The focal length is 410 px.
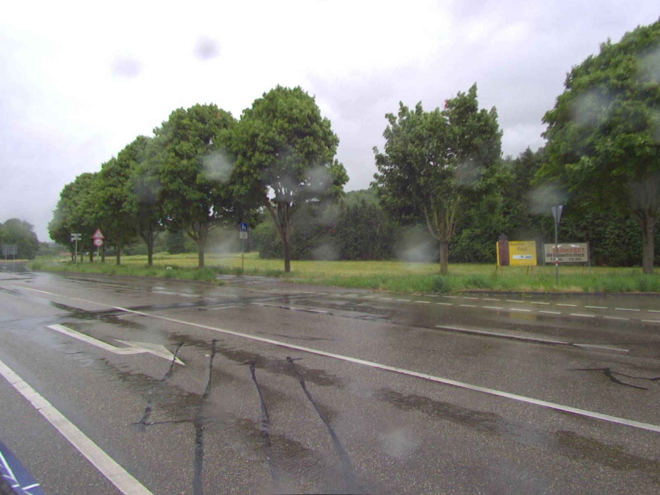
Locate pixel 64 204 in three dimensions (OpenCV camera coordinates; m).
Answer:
(-37.26, -5.90, 57.09)

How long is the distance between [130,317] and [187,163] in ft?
67.4

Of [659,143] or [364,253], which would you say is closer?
[659,143]

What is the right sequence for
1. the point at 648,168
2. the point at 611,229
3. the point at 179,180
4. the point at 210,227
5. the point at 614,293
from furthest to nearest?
the point at 611,229
the point at 210,227
the point at 179,180
the point at 648,168
the point at 614,293

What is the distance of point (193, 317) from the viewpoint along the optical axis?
943 centimetres

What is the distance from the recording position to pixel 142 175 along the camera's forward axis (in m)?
28.2

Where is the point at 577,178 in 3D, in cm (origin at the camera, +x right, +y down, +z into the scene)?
(1217, -331, 2045)

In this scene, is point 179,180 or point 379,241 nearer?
point 179,180

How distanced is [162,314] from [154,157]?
2277 cm

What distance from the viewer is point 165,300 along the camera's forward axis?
43.4 ft

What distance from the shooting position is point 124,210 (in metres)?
37.5

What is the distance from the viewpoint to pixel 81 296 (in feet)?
48.5

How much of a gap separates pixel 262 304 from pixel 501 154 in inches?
589

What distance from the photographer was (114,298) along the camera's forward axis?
45.2 ft

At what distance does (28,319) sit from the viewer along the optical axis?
923 centimetres

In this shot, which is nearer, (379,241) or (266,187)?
(266,187)

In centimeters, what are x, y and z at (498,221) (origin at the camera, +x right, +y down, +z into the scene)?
(1753, -263, 4302)

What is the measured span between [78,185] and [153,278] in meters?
44.1

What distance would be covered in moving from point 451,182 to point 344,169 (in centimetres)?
661

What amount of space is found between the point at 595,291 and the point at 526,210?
32011 millimetres

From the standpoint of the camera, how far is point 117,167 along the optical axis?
3566 cm

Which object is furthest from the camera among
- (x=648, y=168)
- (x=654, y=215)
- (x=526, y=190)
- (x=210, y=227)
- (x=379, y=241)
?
(x=379, y=241)

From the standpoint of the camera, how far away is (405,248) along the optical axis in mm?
54201
